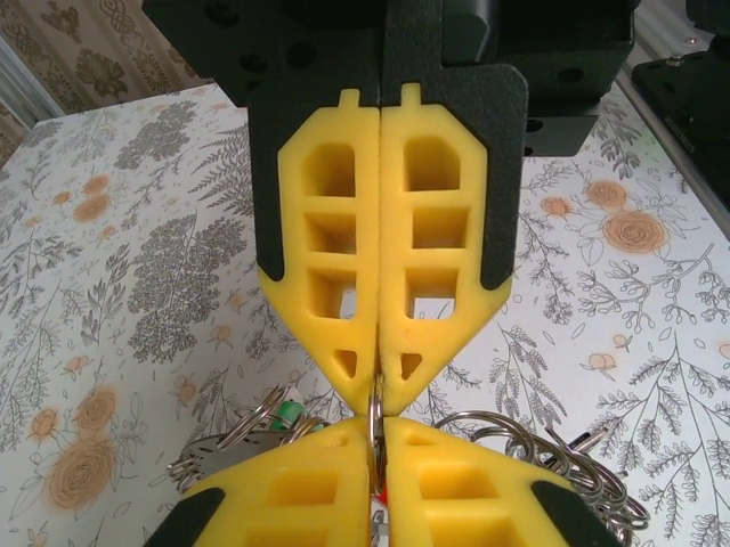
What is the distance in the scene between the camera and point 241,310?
0.335 meters

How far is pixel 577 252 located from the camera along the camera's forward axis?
1.007ft

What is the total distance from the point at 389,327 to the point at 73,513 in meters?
0.287

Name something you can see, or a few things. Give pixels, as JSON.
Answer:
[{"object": "keyring", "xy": [375, 401]}]

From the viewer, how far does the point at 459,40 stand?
3.08 inches

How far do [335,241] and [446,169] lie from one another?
2.9 cm

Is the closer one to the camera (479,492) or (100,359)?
(479,492)

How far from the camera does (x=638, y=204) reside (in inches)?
12.65

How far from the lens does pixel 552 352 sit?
267 millimetres

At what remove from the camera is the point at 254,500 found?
61 millimetres

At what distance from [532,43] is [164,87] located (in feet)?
2.199

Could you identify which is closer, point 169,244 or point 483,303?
point 483,303

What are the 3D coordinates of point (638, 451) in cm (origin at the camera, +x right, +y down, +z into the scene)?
(13.8, 9.1, 22.6)

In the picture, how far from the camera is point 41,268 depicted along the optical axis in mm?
414

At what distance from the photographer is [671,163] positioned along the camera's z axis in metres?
0.340

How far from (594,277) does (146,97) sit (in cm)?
65.2

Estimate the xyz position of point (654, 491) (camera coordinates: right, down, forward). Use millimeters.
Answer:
(139, 106, 214)

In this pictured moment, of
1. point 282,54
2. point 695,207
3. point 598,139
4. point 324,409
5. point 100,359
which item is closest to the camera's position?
point 282,54
